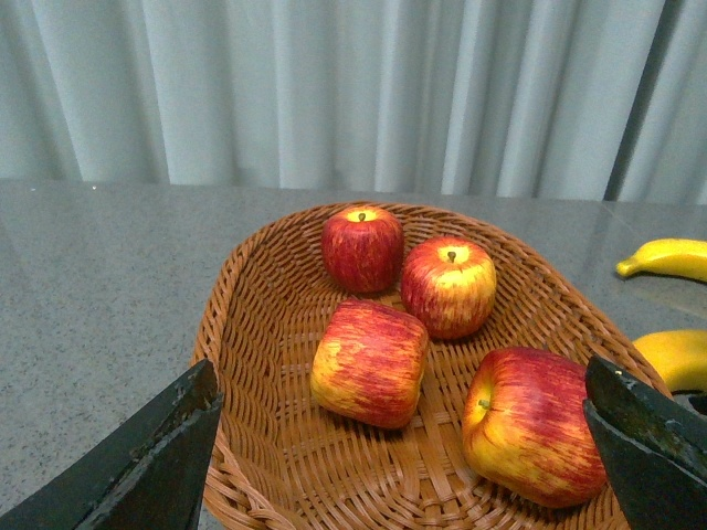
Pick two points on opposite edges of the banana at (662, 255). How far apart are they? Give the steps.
Actual span ≈ 3.6 cm
Opposite edges: (661, 273), (663, 239)
Span in the image = sqrt((663 - 661)^2 + (273 - 239)^2) = 34 px
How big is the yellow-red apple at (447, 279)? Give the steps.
Actual span ≈ 7.5 cm
Opposite edges: (447, 236), (447, 338)
Span in the image = 338 - 236 = 102 px
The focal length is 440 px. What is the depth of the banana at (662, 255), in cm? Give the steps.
Distance = focal length * actual span / span in the image = 440 * 3.6 / 34 = 46.6 cm
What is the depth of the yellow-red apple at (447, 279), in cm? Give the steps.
Distance = focal length * actual span / span in the image = 440 * 7.5 / 102 = 32.4 cm
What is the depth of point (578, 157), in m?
0.636
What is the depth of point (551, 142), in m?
0.645
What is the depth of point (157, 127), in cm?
66.1
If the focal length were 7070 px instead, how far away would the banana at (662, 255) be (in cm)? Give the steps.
Distance = focal length * actual span / span in the image = 7070 * 3.6 / 34 = 748.6 cm
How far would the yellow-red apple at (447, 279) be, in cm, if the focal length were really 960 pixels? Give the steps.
Distance = focal length * actual span / span in the image = 960 * 7.5 / 102 = 70.6 cm
